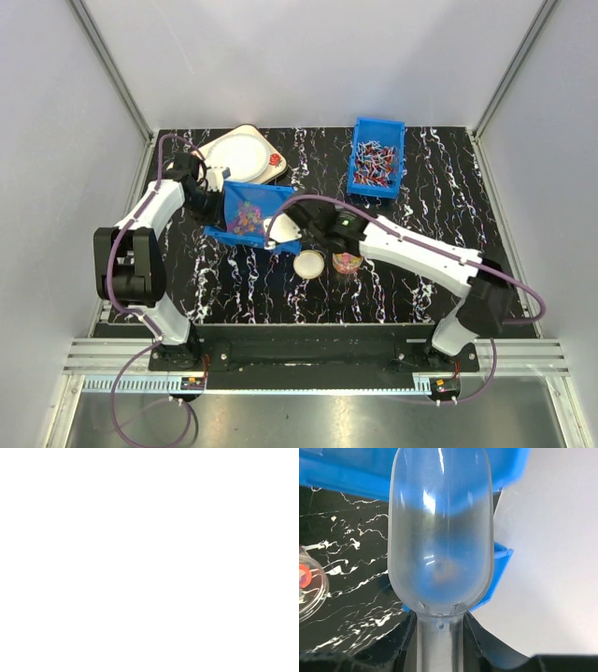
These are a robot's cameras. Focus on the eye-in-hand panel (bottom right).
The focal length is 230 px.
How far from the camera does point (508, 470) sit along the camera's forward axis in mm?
160

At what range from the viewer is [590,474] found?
0.478 meters

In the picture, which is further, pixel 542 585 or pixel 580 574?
pixel 542 585

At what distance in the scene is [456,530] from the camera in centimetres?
12.9

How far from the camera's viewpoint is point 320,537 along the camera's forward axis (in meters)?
0.281

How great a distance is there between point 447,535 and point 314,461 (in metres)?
0.084

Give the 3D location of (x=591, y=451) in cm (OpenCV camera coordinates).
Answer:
(28.1, -21.4, 46.7)

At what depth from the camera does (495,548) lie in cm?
50.8

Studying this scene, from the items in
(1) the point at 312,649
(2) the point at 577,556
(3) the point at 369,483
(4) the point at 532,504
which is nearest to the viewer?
(1) the point at 312,649

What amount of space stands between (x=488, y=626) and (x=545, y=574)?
276mm

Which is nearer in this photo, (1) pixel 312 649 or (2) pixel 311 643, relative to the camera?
(1) pixel 312 649

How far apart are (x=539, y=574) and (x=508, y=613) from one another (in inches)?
6.62

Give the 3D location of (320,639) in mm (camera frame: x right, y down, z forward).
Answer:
(-214, 133, 364)

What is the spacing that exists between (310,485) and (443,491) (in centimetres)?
7.7

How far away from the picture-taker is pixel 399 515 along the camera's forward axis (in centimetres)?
13.1

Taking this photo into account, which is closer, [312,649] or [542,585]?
[312,649]

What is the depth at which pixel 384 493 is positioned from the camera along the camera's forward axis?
0.163m

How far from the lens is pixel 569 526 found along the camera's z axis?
525mm

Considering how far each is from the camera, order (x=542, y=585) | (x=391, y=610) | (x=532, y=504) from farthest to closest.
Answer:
(x=542, y=585), (x=532, y=504), (x=391, y=610)

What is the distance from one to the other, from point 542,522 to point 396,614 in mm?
410

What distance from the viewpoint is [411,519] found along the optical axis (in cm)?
13.0

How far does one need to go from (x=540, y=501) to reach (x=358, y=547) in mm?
430

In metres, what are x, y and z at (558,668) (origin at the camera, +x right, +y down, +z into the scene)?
(0.015, 0.015, 0.031)
